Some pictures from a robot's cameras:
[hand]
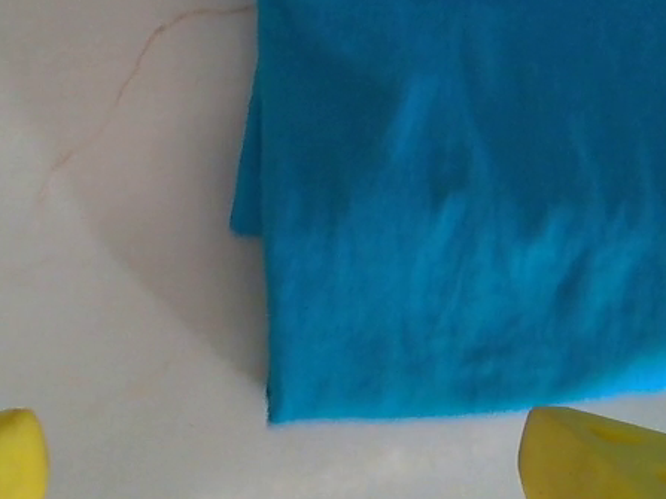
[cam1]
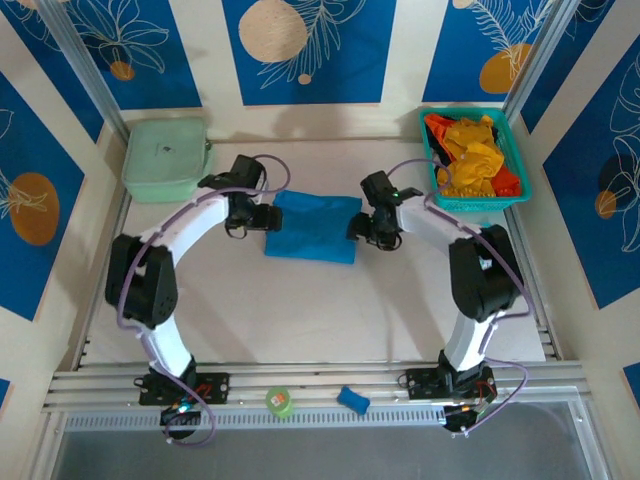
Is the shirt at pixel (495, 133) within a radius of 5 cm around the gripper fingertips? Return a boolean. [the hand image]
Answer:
False
